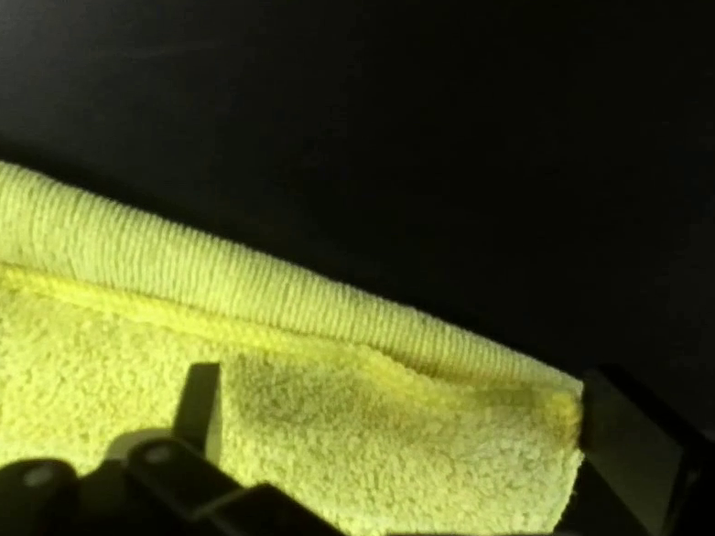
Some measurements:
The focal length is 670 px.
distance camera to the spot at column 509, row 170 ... 16.3 centimeters
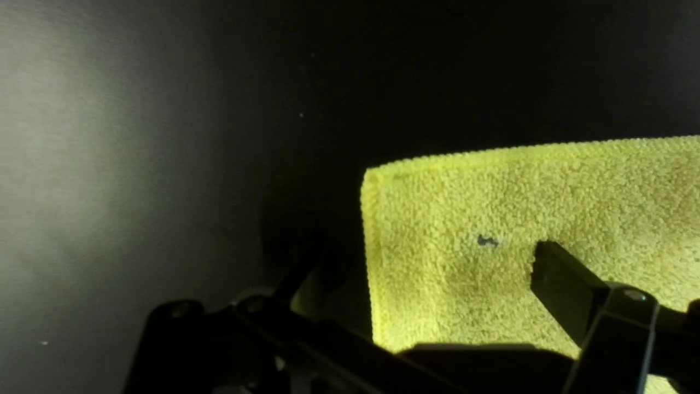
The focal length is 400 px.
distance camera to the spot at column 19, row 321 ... 15.4 centimeters
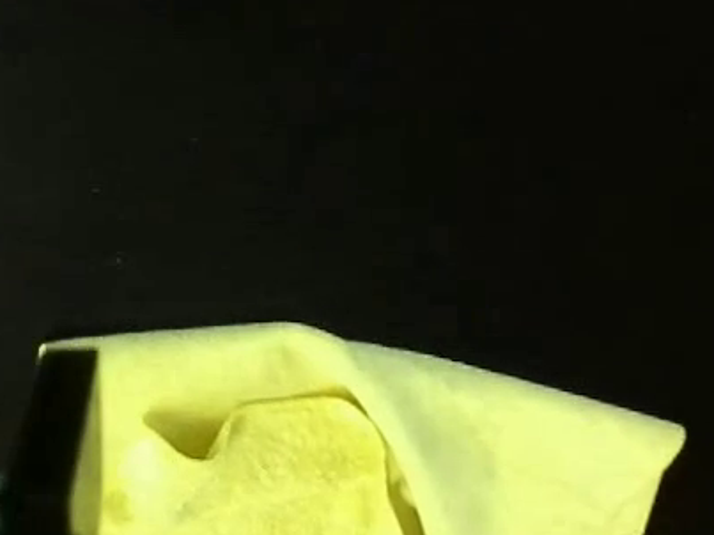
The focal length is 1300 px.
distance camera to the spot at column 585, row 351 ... 74.5 centimeters
